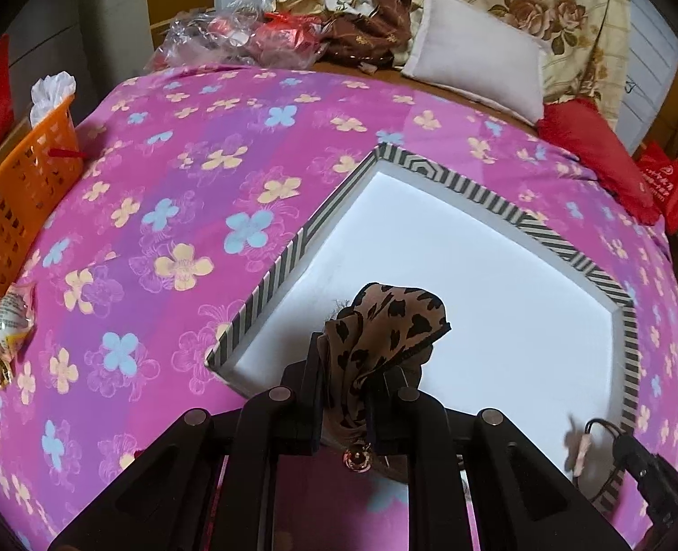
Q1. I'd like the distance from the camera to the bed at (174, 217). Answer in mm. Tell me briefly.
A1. The bed at (174, 217) is at a depth of 210 millimetres.

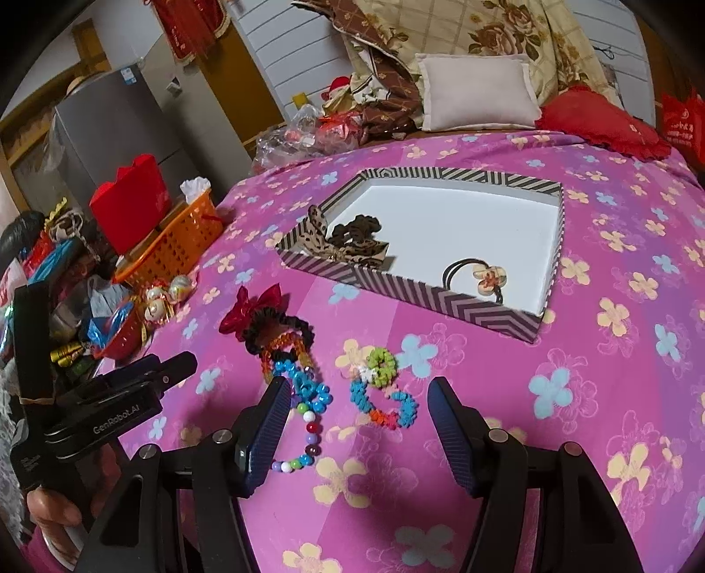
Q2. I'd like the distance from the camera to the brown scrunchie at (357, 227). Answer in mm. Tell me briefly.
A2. The brown scrunchie at (357, 227) is at a depth of 329 millimetres.

